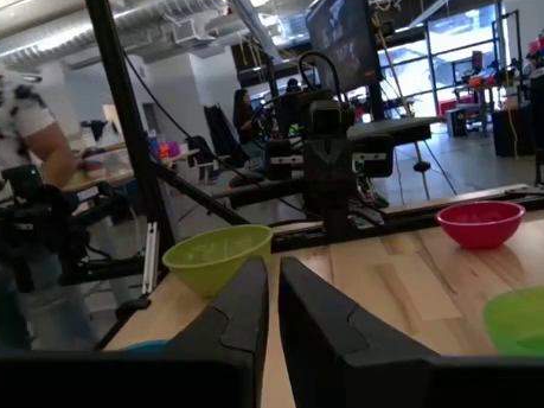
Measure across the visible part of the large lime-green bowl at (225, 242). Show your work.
Physical size ≈ 17.4 cm
Edge pixels: (180, 279), (265, 226)
Size in the image = √((265 - 180)² + (279 - 226)²) = 100 px
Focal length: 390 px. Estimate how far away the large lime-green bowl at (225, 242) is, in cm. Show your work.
Depth = focal length × physical size / size in the image = 390 × 17.4 / 100 = 67.9 cm
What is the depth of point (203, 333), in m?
0.063
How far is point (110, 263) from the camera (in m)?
0.884
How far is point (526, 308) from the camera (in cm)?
37.4
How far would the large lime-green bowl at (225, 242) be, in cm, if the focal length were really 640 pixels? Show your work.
Depth = focal length × physical size / size in the image = 640 × 17.4 / 100 = 111.4 cm
